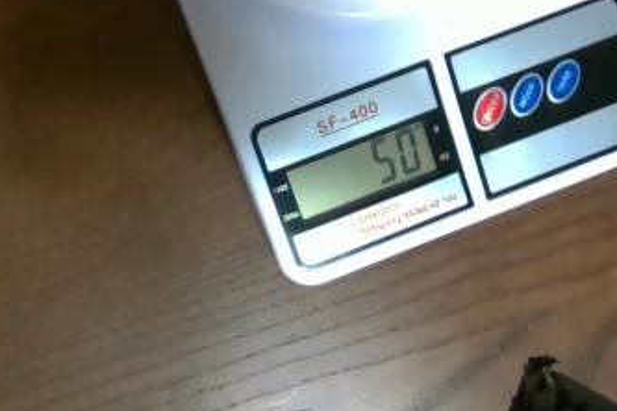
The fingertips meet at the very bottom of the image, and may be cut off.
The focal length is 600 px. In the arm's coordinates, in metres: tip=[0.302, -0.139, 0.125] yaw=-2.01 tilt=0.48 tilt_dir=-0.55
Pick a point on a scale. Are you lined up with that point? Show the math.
Scale: at (430, 78)
Where the gripper would land: (212, 287)
Offset right in the image ≈ 0.074 m
Offset up in the image ≈ 0.077 m
Image right, in the arm's axes = (cos(yaw), sin(yaw)) = (cos(-2.01), sin(-2.01)) = (-0.425, -0.905)
Image up, in the arm's axes = (-sin(yaw), cos(yaw)) = (0.905, -0.425)
Move = offset right * image right + offset up * image up = 0.074 * (-0.425, -0.905) + 0.077 * (0.905, -0.425) = (0.038, -0.100) m
New position = tip + move = (0.302, -0.139) + (0.038, -0.100) = (0.340, -0.239) m
Length of the move = sqrt(0.038^2 + (-0.100)^2) = 0.107 m
Lined up (within 0.02 m)? 0.107 >= 0.02, so no
